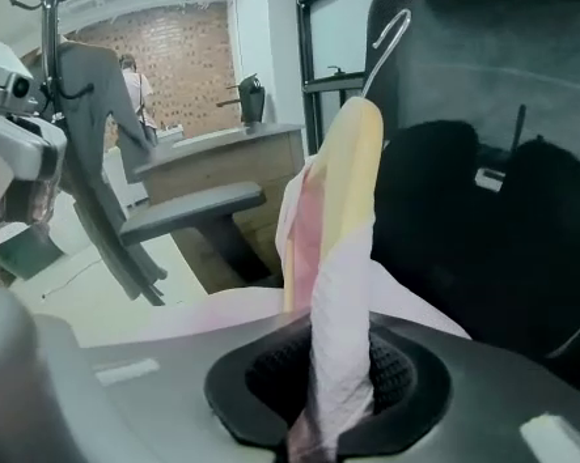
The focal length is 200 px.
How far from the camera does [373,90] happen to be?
235 mm

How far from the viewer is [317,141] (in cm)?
200.3

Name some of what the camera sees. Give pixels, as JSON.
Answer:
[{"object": "hanger", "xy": [355, 182]}, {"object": "dark coat", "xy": [92, 109]}, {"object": "pink cloth", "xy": [335, 319]}]

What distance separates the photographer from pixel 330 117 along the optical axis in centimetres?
173.8

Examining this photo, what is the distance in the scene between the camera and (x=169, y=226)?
0.305 meters

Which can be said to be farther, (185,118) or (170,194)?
(185,118)

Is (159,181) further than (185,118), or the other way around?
(185,118)

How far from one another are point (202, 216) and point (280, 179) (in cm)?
37.9

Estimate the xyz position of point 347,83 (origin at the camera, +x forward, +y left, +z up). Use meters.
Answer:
(1.182, -0.377, 1.103)

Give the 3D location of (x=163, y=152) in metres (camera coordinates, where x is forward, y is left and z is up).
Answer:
(0.581, 0.419, 0.241)

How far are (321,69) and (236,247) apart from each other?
179.3 centimetres

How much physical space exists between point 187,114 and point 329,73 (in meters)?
2.058

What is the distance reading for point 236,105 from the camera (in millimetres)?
2615

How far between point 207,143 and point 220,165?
0.083 metres

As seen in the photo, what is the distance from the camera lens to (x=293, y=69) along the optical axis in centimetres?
148.9

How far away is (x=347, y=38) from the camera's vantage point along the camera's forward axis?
3.315ft

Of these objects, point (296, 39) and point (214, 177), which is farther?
point (296, 39)

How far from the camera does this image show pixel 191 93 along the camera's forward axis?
228.1 cm
